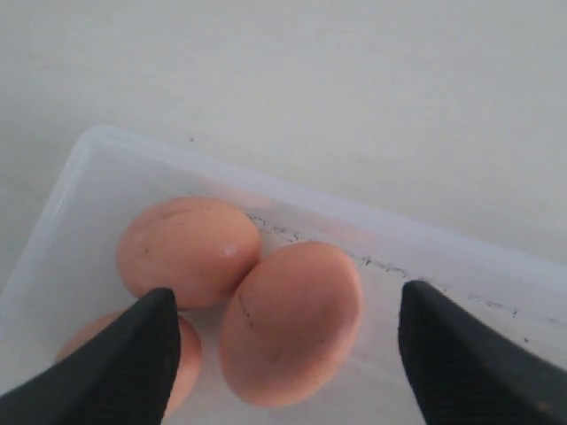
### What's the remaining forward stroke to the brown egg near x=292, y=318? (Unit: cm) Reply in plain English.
The forward distance from the fingertips along the gripper's pointing direction to the brown egg near x=292, y=318 is 1.2 centimetres.

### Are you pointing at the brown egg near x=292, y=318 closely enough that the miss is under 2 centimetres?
yes

